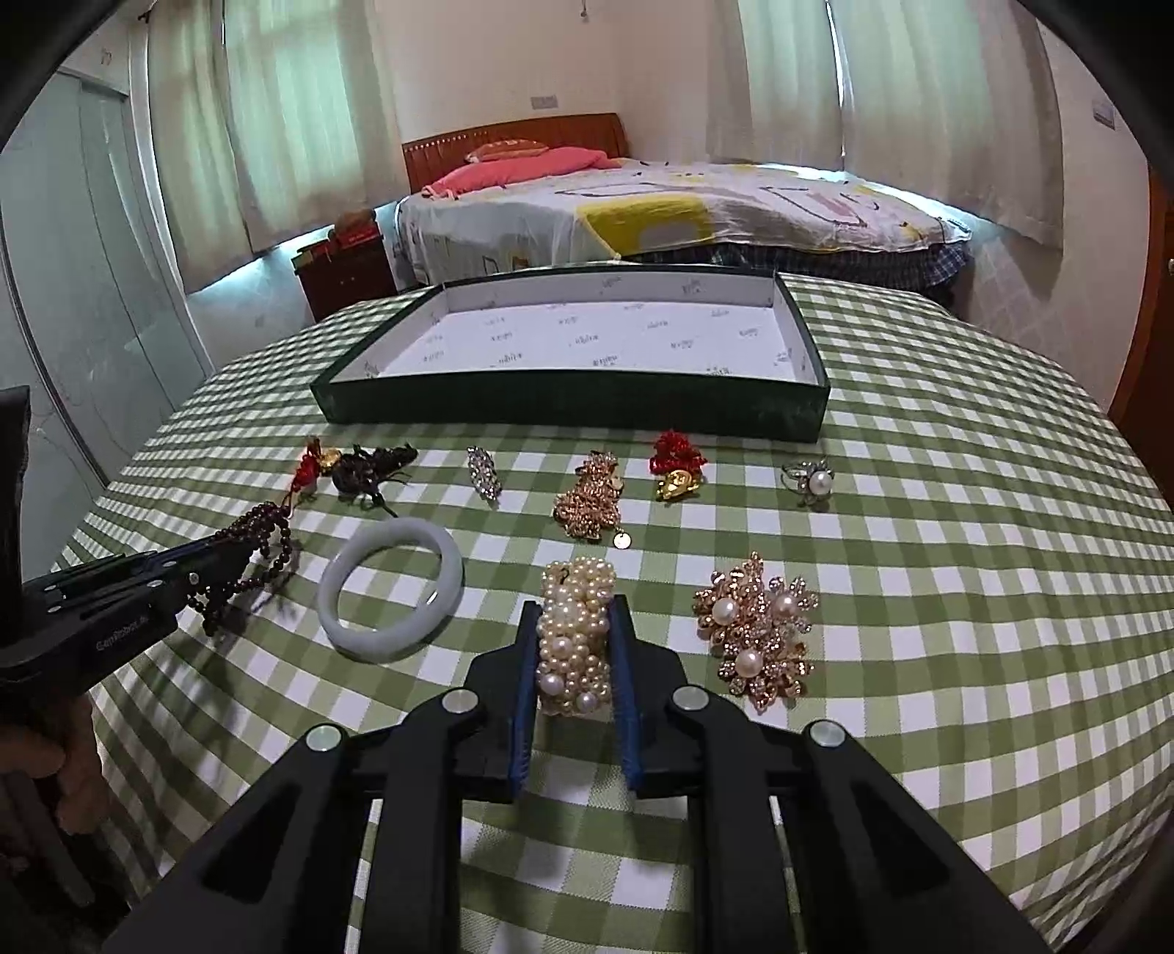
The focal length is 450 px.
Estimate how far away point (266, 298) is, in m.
1.883
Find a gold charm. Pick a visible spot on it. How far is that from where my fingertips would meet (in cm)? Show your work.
Where the fingertips would meet: at (574, 628), depth ≈ 12.9 cm
Gold charm: at (674, 485), depth ≈ 19.7 cm
Forward = object depth − fingertip depth = 19.7 − 12.9 = 6.8 cm
Right of the fingertips ≈ 4.5 cm
Down from the fingertips ≈ -4.5 cm
Total distance = √(forward² + right² + down²) = √(6.8² + 4.5² + (-4.5)²) = 9.3 cm
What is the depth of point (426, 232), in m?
1.352
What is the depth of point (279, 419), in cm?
33.2
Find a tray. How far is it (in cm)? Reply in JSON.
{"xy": [706, 349], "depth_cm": 29.5}
